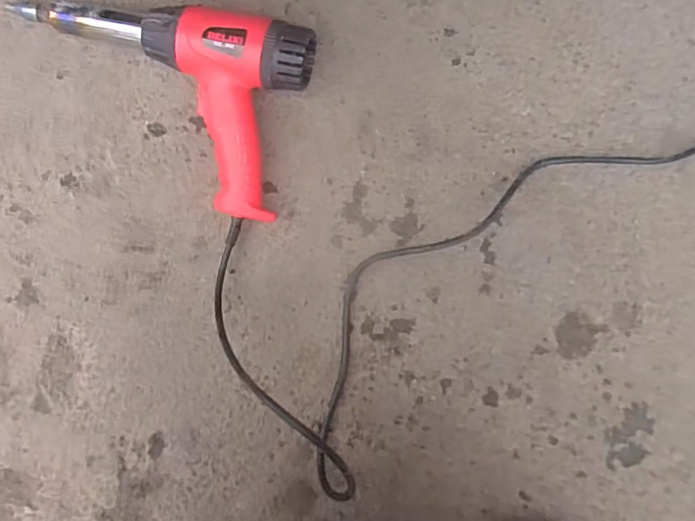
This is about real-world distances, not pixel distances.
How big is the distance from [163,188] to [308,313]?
0.609ft

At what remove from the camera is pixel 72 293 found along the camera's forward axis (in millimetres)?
541

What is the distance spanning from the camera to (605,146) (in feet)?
1.835

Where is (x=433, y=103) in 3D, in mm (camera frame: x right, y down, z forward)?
(81, -153, 553)

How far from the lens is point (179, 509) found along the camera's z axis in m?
0.543

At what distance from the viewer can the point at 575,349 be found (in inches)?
21.92

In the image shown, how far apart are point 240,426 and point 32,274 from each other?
248 millimetres

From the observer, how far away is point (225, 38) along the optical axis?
471mm

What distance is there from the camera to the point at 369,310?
54.7 cm

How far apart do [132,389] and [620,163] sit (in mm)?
500

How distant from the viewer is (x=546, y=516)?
0.555 m

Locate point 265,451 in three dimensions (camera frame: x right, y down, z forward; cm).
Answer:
(-7.8, 17.2, 54.7)

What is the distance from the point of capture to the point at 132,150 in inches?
21.26

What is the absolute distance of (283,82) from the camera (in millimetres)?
490

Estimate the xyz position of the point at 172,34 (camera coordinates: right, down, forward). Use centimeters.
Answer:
(-15.4, -19.9, 47.5)

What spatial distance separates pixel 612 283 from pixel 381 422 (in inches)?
9.66

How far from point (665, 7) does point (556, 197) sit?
213mm

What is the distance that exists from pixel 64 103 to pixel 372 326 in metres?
0.370
